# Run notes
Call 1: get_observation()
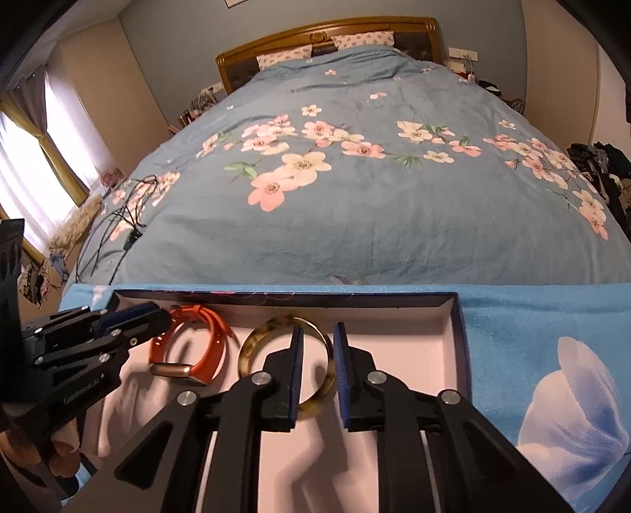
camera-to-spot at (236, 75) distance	1.45m
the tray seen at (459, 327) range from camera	0.11m
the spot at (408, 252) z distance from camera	0.28m
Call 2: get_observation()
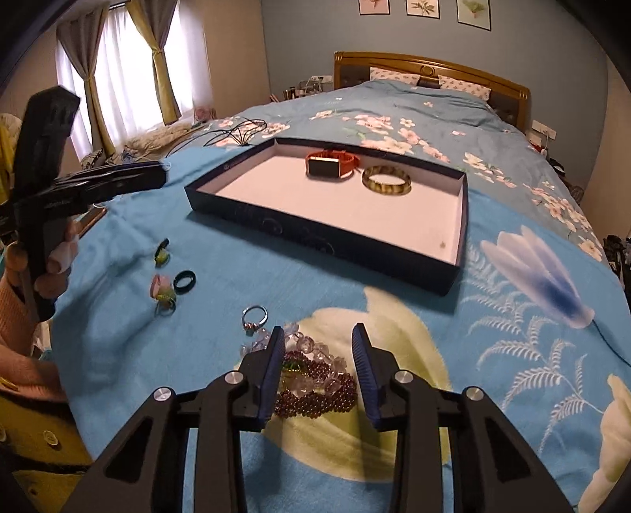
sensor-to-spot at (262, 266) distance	0.20m
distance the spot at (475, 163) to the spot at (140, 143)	2.38m
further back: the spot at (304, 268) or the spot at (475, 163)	the spot at (475, 163)
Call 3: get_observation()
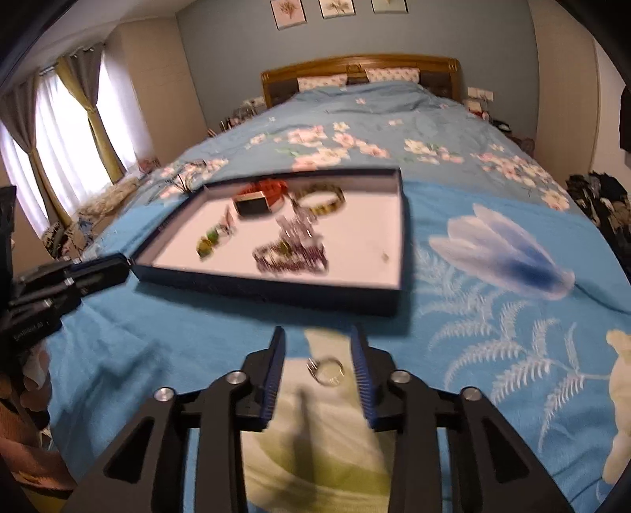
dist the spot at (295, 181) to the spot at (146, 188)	0.97m
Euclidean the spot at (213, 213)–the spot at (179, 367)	0.23m
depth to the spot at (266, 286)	0.17m
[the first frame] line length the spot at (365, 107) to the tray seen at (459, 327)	0.73m
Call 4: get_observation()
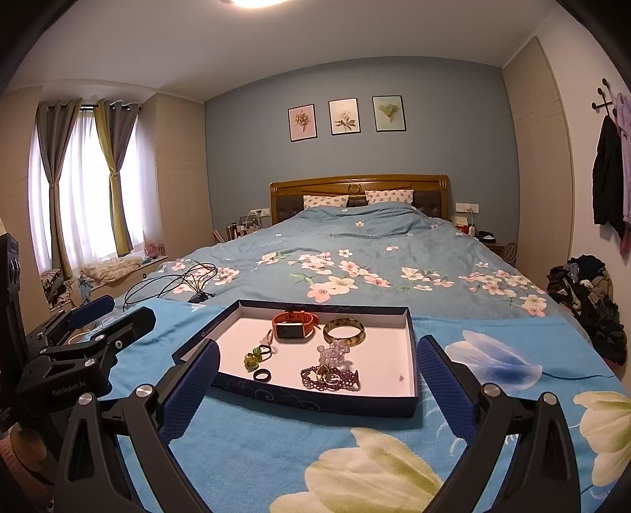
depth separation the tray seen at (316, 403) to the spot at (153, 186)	1.81m
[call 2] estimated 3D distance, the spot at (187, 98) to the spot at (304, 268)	2.90m
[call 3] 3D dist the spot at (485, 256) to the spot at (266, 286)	0.19m
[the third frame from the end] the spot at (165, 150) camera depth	1.68m
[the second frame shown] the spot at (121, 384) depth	0.12m
